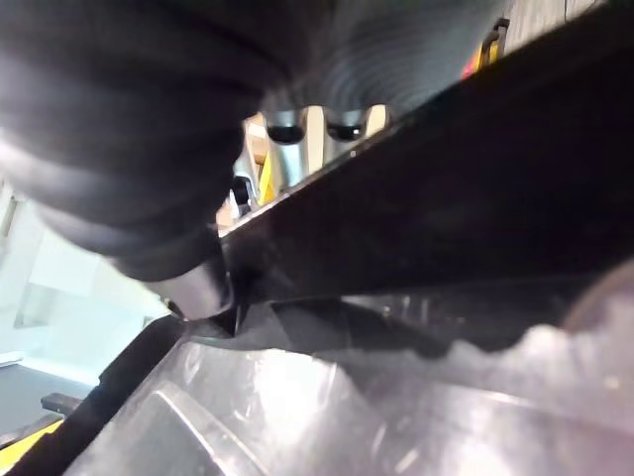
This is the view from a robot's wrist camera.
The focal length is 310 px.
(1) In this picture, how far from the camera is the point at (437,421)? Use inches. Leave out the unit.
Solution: 2.9
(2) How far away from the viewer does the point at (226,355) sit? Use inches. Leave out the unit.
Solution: 5.1
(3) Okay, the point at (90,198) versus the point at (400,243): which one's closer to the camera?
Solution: point at (90,198)
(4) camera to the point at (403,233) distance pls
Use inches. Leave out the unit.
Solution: 3.2
